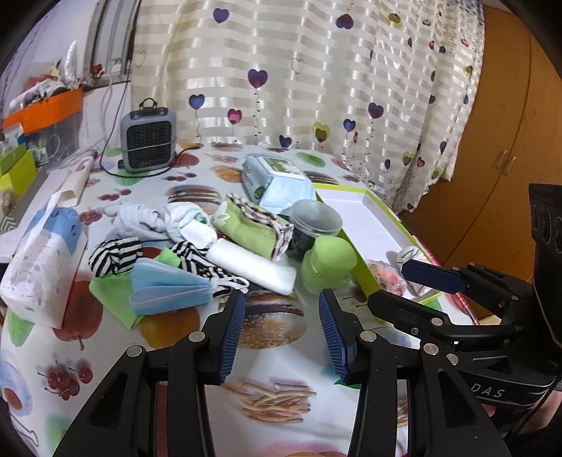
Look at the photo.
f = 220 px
Input: I need to know: is the surface at x=175, y=251 over 29 cm from the camera? Write 1 for yes and 0 for no.
Output: 0
Input: What's the z-distance of the surface at x=146, y=272 from the camera?
Output: 17.7 cm
Input: Estimate the real-world distance between the surface at x=315, y=77 and the surface at x=175, y=251.
Output: 64.3 cm
Input: Is the surface at x=337, y=360 nearer the camera than the surface at x=148, y=163, or is it the reverse?
Output: The surface at x=337, y=360
Input: I'd like the distance from the camera to the surface at x=315, y=77.
Output: 53.1 cm
Input: Which is at a greater distance from the camera, the surface at x=431, y=166 or the surface at x=348, y=255?
Output: The surface at x=431, y=166
Input: Checking: how far is the surface at x=148, y=163 from the surface at x=348, y=255?
Output: 40.8 cm
Input: How far apart, point to point, are the surface at x=431, y=166 and the surface at x=337, y=360?
Output: 104.9 cm
